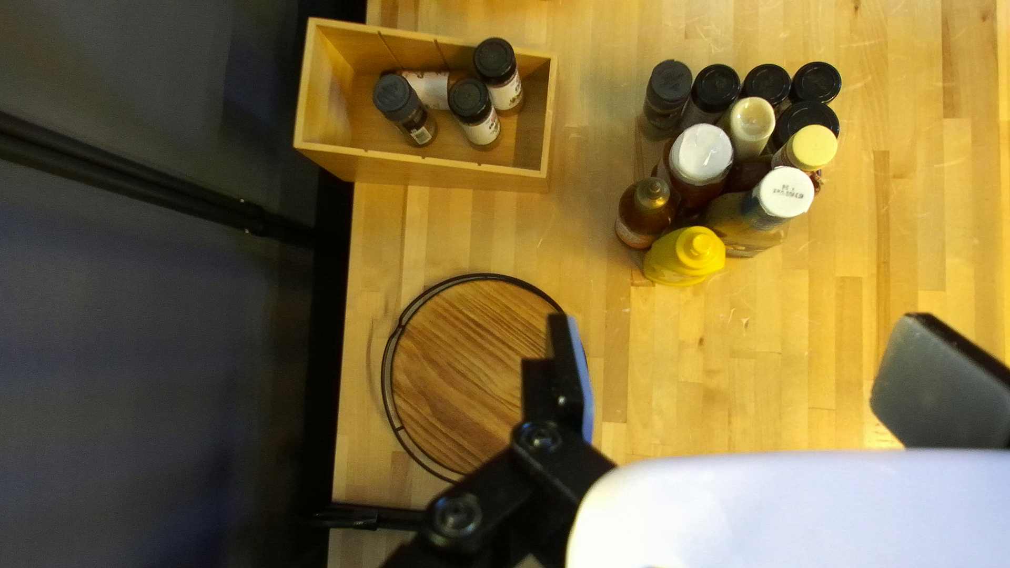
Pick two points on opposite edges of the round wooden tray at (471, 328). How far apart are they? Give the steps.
Physical size ~ 24.2 cm
Edges: (419, 463), (496, 274)
Size in pixels = sqrt((496 - 419)**2 + (463 - 274)**2) = 204 px
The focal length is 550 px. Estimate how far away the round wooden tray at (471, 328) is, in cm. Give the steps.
Distance from the camera = focal length * physical size / size in pixels = 550 * 24.2 / 204 = 65.2 cm
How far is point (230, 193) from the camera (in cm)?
73.5
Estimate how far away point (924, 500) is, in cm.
7.3
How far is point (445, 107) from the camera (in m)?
0.677
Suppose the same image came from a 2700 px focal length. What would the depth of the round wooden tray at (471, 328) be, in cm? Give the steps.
Distance from the camera = focal length * physical size / size in pixels = 2700 * 24.2 / 204 = 320.3 cm
